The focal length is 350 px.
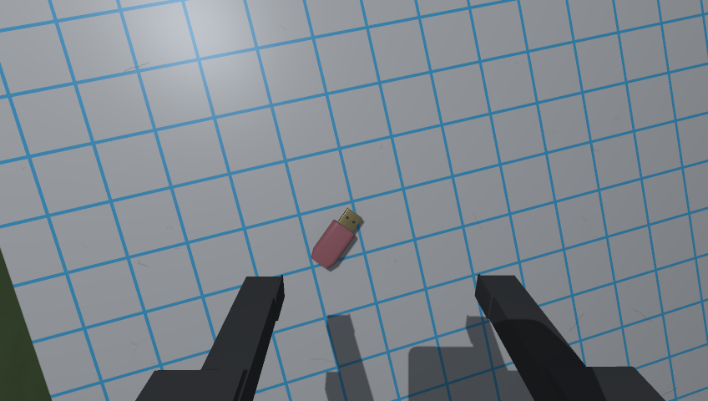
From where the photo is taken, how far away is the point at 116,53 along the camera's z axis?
220 mm

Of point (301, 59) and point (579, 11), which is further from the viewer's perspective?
point (579, 11)

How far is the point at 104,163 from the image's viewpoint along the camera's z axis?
22.3 centimetres

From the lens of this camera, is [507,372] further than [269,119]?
Yes

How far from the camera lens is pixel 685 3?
10.71 inches

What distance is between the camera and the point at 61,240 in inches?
8.77

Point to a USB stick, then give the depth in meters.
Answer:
[336,239], 0.236 meters

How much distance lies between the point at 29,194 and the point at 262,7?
0.614 feet

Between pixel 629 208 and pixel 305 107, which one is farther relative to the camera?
pixel 629 208

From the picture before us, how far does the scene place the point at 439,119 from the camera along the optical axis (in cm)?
25.1

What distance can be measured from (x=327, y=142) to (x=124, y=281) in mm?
161

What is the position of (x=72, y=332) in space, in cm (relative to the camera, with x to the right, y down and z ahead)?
(-18.1, 8.5, 22.7)

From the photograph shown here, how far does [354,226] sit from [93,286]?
0.17 meters

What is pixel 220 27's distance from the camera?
8.96 inches

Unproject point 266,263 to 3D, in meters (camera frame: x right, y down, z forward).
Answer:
(-0.060, 0.043, 0.241)

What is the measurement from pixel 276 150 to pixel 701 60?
1.103 feet

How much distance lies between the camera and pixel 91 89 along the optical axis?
22.0 cm

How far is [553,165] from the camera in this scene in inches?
10.45
